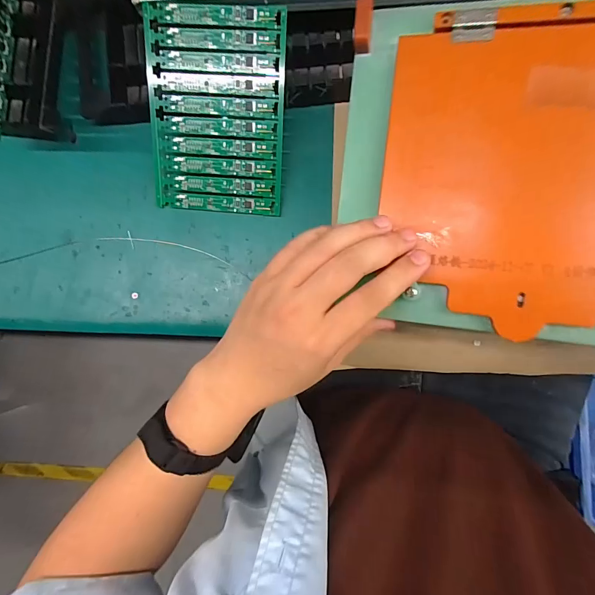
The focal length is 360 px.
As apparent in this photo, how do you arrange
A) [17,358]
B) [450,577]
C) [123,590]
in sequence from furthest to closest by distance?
[17,358] > [123,590] > [450,577]

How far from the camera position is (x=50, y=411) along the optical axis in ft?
4.405

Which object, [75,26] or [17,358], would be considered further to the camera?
[17,358]

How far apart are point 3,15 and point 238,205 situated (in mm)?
254

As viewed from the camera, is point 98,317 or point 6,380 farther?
point 6,380

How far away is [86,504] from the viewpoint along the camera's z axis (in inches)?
11.62

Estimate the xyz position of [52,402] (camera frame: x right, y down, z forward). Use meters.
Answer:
(-0.903, 0.386, 1.330)

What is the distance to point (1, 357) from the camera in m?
1.168

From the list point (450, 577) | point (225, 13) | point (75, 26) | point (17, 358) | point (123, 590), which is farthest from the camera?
point (17, 358)

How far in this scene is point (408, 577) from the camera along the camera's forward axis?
198mm

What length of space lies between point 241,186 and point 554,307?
270 mm

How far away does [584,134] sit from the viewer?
0.217 meters

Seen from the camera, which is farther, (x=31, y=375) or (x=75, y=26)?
(x=31, y=375)

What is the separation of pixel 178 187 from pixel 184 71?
0.315 feet

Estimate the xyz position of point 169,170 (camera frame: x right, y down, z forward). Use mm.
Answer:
(-120, -120, 340)

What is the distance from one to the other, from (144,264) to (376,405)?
28.0cm

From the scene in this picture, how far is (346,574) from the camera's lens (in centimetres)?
20.0

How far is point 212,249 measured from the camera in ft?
1.146

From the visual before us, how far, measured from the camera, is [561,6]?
0.219m

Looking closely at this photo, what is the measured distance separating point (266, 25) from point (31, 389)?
4.893 feet

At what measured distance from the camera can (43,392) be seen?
133.7 cm

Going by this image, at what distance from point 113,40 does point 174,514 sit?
439 mm

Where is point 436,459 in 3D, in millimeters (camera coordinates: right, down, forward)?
(115, 134, 292)
